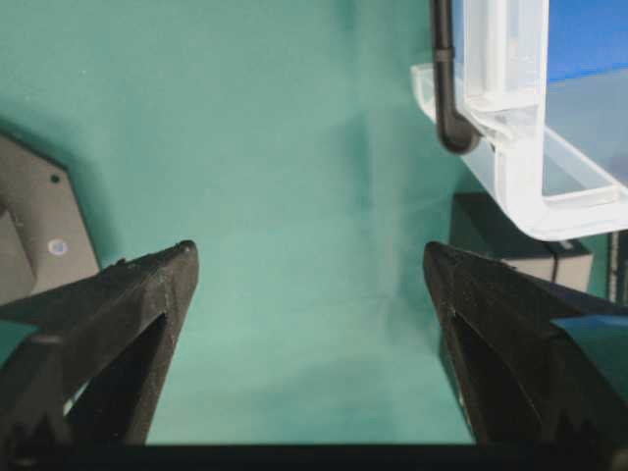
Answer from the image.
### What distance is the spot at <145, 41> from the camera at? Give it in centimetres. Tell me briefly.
The distance from the camera to the spot at <145, 41> is 35cm.

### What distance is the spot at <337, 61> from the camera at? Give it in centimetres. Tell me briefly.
The distance from the camera to the spot at <337, 61> is 37cm.

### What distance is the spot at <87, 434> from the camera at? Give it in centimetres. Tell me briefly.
The distance from the camera to the spot at <87, 434> is 12cm.

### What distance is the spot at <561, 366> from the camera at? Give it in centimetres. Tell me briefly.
The distance from the camera to the spot at <561, 366> is 9cm.

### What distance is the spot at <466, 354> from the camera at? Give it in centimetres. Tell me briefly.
The distance from the camera to the spot at <466, 354> is 14cm.

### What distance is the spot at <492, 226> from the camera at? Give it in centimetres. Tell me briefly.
The distance from the camera to the spot at <492, 226> is 38cm.

